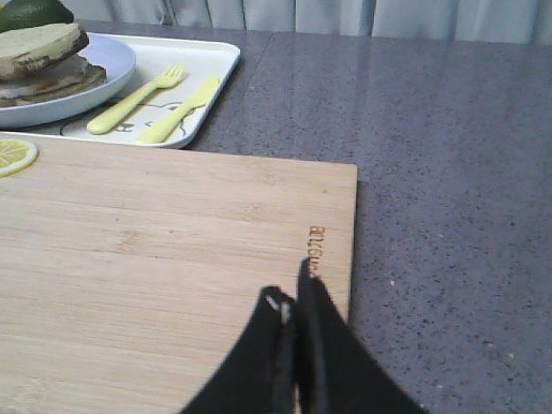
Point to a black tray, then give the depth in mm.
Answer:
I'd need a view that shows the black tray, and this one doesn't.
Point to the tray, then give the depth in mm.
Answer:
<213, 68>, 614 millimeters
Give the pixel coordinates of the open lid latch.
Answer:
I don't see any open lid latch in this image.
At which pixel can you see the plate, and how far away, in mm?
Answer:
<110, 68>, 577 millimeters
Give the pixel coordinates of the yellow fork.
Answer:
<138, 100>
